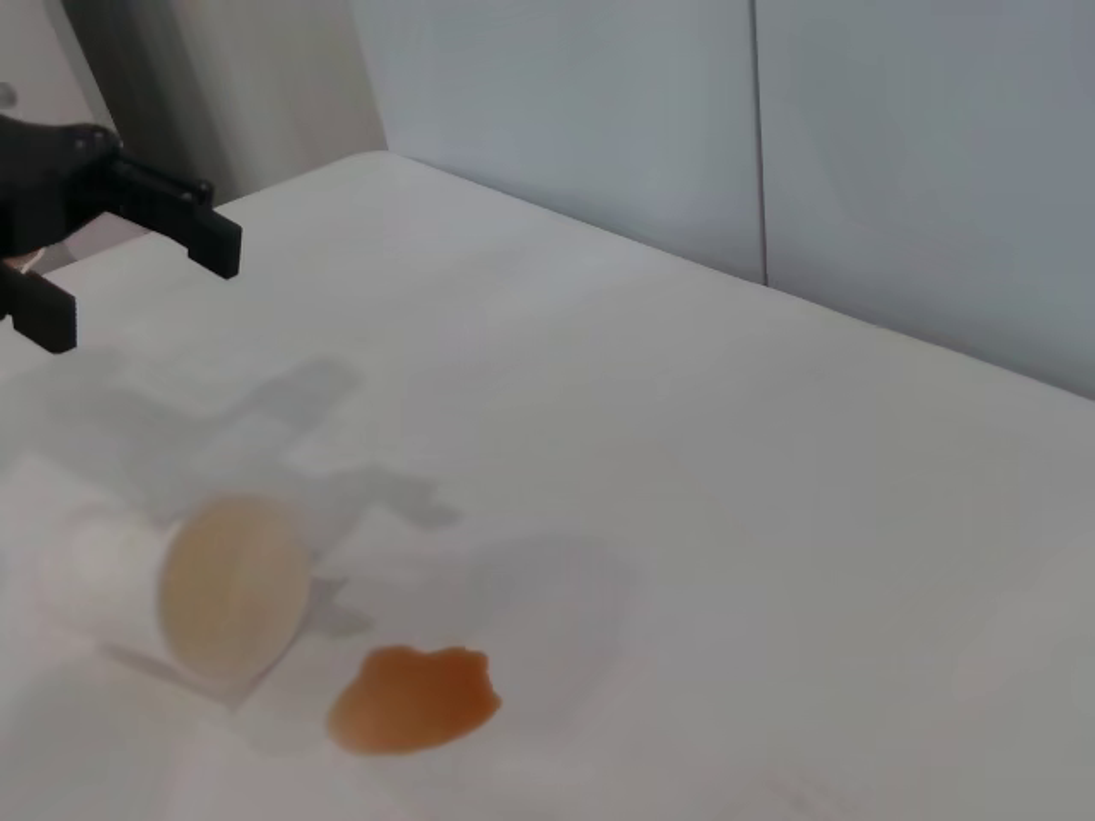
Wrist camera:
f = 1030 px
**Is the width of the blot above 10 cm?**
No.

